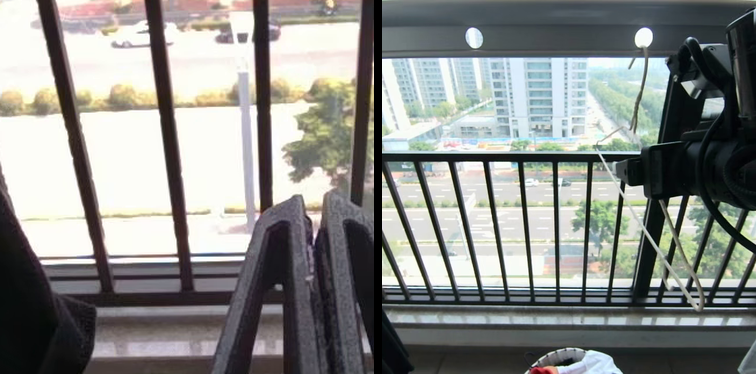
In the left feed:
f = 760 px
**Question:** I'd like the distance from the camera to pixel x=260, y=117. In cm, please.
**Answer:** around 98.6 centimetres

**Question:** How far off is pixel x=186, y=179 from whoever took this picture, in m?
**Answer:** around 1.094 metres

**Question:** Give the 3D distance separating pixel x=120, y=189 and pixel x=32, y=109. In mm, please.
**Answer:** around 171 millimetres

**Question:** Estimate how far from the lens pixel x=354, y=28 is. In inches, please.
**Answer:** around 36.3 inches

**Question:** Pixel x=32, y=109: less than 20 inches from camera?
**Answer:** no

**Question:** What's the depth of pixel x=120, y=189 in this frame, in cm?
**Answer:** around 111.9 centimetres

